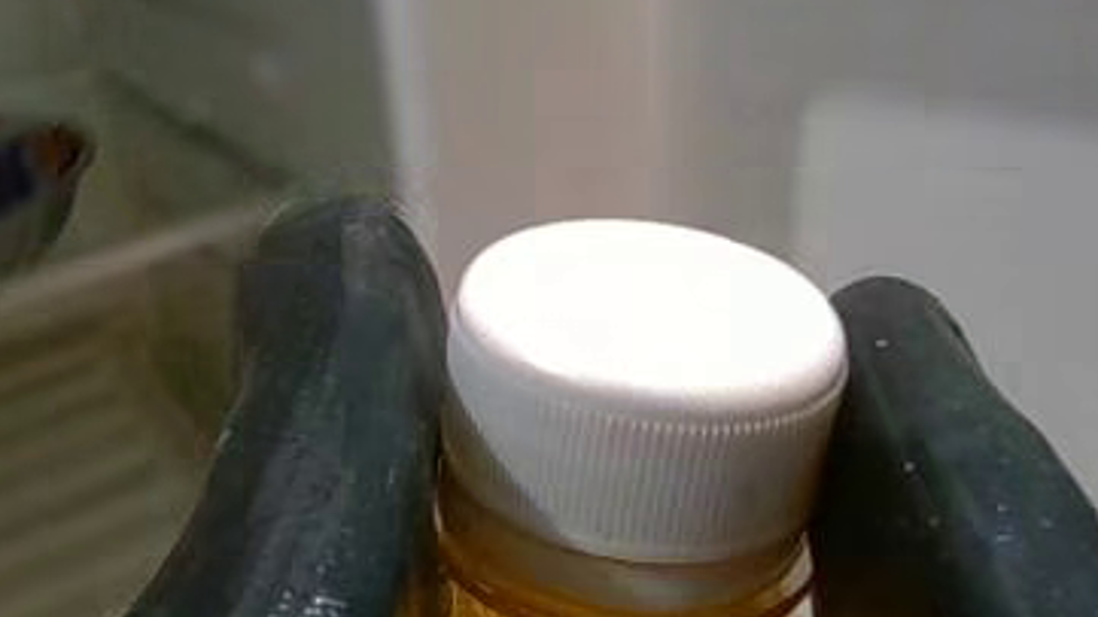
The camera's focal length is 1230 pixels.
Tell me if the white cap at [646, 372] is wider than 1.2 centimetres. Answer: Yes
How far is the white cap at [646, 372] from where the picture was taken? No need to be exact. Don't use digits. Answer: Eight centimetres
